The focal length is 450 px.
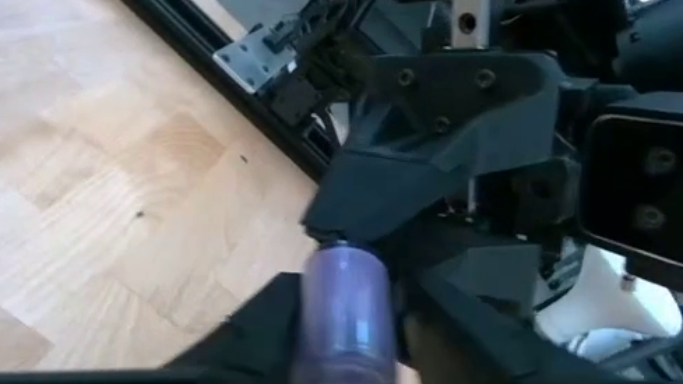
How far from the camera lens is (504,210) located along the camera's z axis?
154 mm

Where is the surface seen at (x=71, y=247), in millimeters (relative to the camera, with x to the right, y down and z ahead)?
(-133, 27, 213)

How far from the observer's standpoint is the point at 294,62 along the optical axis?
424mm

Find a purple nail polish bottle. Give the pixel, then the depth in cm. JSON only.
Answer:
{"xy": [348, 330], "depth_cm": 7.3}

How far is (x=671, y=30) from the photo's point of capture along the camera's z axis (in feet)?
0.581

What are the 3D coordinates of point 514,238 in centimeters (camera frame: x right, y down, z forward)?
(5.4, 1.5, 14.5)

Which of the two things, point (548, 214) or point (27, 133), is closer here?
point (548, 214)

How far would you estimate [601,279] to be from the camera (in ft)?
1.293

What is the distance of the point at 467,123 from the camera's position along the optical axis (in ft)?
0.399

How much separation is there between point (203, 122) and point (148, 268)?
6.37 inches

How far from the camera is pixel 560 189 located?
0.473ft

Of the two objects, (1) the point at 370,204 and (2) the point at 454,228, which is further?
(2) the point at 454,228

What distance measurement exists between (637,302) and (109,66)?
17.66 inches

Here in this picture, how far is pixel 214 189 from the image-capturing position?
32.3 centimetres

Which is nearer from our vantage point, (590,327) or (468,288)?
(468,288)

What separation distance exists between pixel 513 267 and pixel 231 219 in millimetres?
220

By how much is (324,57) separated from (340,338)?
370 millimetres

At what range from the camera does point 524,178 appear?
0.490 ft
